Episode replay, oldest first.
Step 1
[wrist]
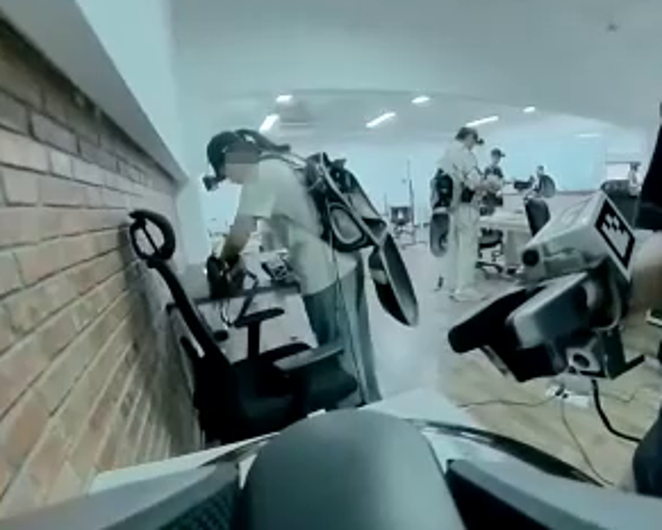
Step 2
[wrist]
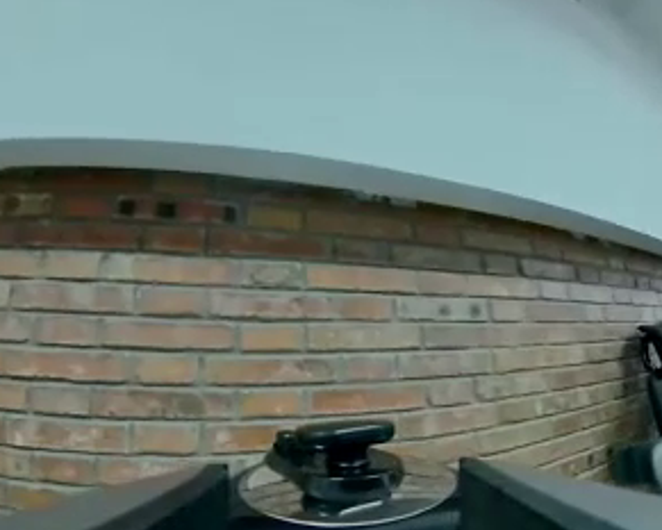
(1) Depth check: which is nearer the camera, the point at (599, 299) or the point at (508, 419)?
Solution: point at (508, 419)
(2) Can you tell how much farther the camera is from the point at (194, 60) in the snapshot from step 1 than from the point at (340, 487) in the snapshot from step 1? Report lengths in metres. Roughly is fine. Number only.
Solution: 2.5
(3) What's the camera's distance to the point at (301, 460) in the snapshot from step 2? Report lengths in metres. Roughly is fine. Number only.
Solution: 0.3
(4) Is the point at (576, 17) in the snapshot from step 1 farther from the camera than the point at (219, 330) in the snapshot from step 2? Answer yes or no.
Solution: yes
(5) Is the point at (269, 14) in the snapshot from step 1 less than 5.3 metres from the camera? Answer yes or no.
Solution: yes
